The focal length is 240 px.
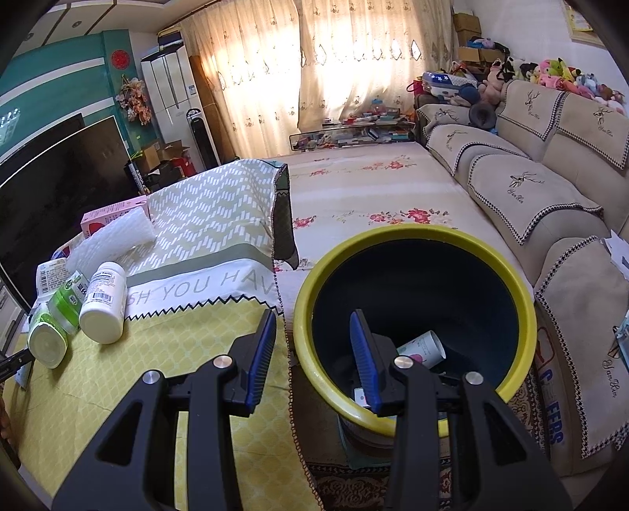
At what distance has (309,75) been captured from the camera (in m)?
2.05

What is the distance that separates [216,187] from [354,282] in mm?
254

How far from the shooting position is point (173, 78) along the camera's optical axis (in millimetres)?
1638

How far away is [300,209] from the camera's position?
136.0cm

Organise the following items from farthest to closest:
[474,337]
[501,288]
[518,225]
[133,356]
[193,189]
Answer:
1. [518,225]
2. [193,189]
3. [474,337]
4. [501,288]
5. [133,356]

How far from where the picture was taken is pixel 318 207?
4.379 ft

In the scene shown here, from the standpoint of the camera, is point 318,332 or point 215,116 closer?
point 318,332

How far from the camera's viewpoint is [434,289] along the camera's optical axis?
0.28 m

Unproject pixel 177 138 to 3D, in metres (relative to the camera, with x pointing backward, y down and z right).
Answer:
(-2.003, -1.240, -1.402)

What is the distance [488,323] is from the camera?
0.686ft

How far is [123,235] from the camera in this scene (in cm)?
24.0

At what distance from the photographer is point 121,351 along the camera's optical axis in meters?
0.15

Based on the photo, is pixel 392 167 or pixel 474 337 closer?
pixel 474 337

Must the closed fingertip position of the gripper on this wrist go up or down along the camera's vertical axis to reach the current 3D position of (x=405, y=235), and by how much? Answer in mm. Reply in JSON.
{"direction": "up", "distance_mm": 63}

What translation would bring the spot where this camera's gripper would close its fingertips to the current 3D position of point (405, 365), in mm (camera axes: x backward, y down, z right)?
(56, 1, 31)

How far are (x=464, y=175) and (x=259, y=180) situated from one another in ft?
4.14

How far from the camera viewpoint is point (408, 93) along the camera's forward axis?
6.614 feet

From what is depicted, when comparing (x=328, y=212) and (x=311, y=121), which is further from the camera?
(x=311, y=121)

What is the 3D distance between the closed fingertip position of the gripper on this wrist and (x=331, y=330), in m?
0.15

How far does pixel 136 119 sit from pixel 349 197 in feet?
7.30

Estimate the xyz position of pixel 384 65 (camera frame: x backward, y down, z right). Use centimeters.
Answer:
(-186.1, -201.3, 75.8)

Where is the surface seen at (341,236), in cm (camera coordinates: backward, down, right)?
(-108.9, -9.6, 12.9)

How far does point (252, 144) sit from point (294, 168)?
40.56 inches

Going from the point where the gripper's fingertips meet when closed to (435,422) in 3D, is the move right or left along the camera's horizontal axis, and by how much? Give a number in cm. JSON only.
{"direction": "right", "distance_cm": 3.1}

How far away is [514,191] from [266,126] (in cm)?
252.0

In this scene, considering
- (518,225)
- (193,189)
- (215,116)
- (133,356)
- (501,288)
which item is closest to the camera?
(133,356)

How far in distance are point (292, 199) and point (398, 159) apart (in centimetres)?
91.2
